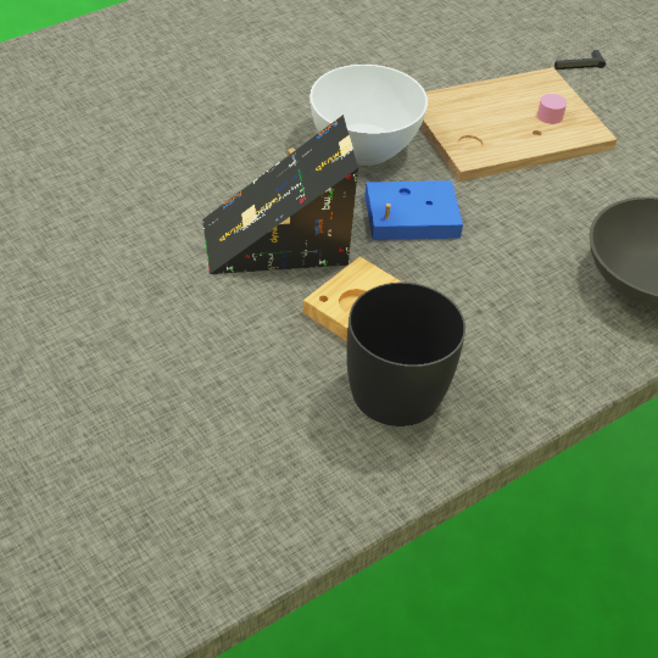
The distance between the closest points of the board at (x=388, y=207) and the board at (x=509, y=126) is 2 centimeters.
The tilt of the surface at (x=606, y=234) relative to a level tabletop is 56 deg.
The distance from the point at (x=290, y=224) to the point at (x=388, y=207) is 11 centimeters.
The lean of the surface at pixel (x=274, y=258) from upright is 0 deg.
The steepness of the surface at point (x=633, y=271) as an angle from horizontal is 0 deg.
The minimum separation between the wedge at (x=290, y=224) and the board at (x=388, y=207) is 3 centimeters.
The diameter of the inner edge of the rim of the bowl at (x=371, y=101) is 11 centimeters.
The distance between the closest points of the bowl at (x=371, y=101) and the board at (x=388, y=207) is 3 centimeters.
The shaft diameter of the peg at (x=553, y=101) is 3 centimeters.
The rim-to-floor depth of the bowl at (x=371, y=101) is 5 centimeters.
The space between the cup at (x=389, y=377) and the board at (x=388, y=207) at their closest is 14 centimeters.
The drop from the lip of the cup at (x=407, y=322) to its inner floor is 8 centimeters.
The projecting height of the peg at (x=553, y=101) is 2 centimeters.
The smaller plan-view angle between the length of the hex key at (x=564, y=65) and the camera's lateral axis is 10 deg.
